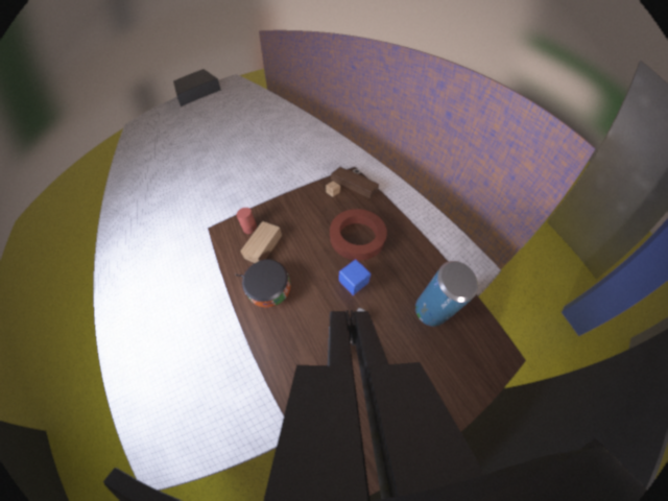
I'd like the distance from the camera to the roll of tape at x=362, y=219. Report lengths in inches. It's roughly 20.4 in from the lens.
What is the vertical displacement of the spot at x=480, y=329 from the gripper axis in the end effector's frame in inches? 5.3 in down.
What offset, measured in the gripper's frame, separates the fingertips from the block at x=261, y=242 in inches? It needs 6.0 in left, 0.8 in up and 13.0 in forward.
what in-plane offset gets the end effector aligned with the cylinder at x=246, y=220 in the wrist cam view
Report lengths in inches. Move 7.5 in left and 2.5 in up to align with the cylinder at x=246, y=220.
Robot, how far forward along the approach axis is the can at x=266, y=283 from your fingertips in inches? Around 10.4 in forward.
